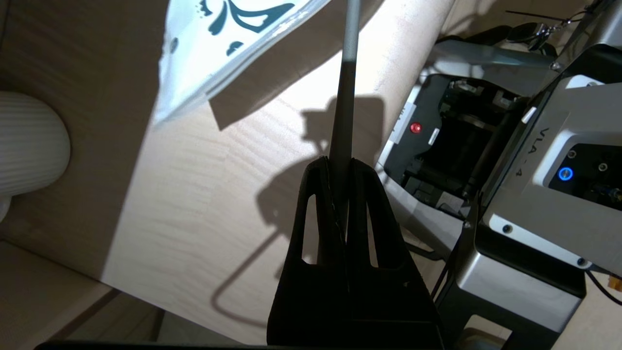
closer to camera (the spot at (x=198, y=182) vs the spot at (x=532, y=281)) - The spot at (x=198, y=182).
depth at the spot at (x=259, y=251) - 30.3 cm.
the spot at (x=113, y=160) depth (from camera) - 29.4 cm.
